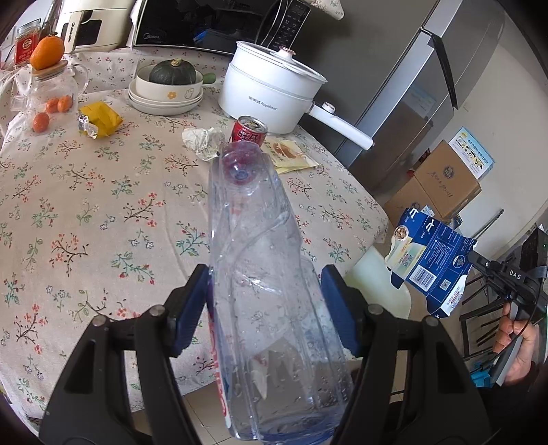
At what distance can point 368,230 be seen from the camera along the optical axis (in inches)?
15.48

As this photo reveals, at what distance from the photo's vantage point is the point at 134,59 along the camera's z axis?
0.343 m

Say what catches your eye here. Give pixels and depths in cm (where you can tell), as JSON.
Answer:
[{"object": "floral-clothed table", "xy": [86, 212], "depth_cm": 18.9}, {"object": "crumpled clear plastic bottle", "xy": [267, 274]}, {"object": "flattened blue-and-white carton", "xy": [432, 265]}]

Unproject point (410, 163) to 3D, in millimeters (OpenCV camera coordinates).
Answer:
(872, -310, 1021)

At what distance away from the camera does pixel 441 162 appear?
0.817 m

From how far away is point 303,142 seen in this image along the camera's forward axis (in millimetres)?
526

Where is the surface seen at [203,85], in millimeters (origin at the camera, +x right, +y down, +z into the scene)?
(-179, -381, 515)

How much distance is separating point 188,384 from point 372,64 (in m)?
0.818

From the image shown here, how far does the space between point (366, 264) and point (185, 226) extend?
42.9 cm

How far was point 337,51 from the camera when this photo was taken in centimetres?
53.7

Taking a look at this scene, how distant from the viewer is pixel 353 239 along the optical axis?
0.357 meters

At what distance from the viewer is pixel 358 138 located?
0.498 m

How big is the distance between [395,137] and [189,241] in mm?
754

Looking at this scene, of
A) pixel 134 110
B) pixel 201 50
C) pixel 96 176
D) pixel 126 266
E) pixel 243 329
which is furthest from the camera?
pixel 201 50

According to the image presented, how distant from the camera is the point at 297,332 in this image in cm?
8.8

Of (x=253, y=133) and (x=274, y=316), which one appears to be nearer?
(x=274, y=316)

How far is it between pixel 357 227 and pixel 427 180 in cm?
92.2

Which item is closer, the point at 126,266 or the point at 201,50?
the point at 126,266
